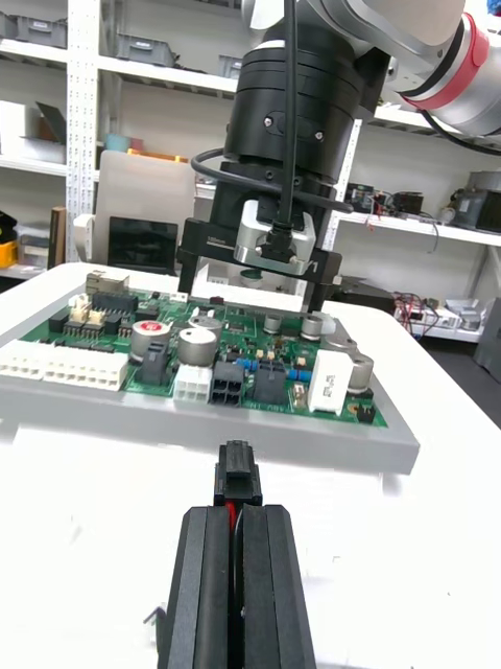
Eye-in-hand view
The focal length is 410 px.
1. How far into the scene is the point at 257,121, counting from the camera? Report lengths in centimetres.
~25.8 centimetres
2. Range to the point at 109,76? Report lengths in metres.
~2.310 metres
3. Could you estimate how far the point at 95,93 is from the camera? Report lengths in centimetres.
~212.8 centimetres
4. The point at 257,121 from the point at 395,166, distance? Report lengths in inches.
~114.3 inches
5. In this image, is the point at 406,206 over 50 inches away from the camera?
Yep
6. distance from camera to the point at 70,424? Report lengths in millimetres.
~165 millimetres
